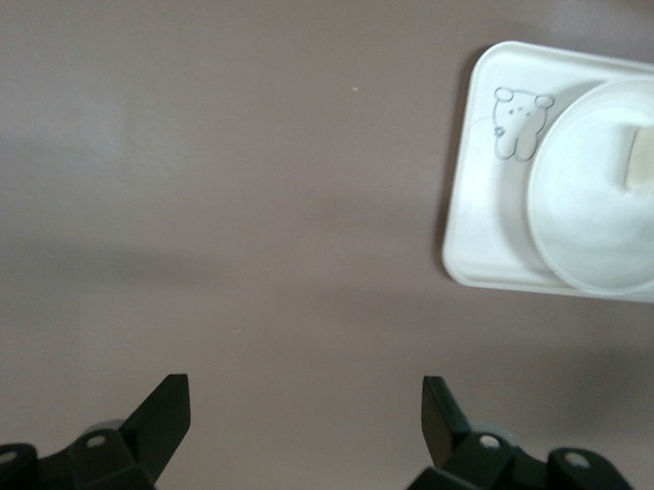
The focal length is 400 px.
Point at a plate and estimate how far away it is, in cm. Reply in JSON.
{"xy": [591, 227], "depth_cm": 39.6}
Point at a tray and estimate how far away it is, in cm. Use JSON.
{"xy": [521, 79], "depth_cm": 35.8}
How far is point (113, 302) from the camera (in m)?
0.352
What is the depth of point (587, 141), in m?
0.377
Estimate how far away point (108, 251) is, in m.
0.343
